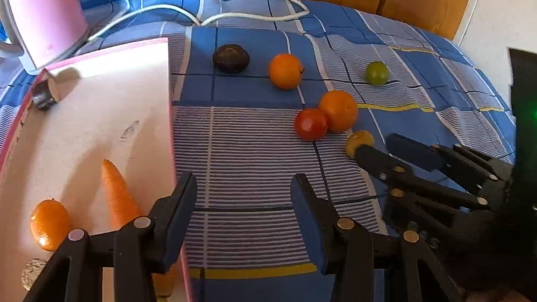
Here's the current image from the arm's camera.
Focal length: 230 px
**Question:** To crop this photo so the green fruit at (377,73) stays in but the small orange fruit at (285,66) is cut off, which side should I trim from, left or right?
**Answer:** Left

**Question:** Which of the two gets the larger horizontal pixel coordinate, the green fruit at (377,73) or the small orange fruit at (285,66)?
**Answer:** The green fruit

